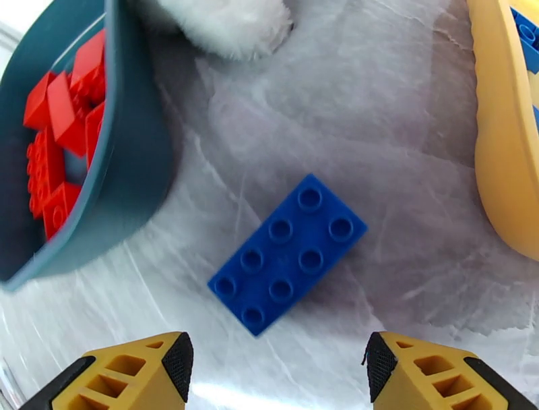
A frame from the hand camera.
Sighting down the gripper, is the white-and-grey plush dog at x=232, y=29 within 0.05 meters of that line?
nope
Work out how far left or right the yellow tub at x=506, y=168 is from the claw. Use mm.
right 80
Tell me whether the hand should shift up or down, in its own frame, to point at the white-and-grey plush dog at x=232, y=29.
up
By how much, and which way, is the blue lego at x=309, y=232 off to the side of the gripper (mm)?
right 10
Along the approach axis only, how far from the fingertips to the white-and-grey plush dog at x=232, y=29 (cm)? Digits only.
9
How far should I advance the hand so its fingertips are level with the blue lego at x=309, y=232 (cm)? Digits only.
3
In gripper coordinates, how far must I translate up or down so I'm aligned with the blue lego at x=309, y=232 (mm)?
up 27
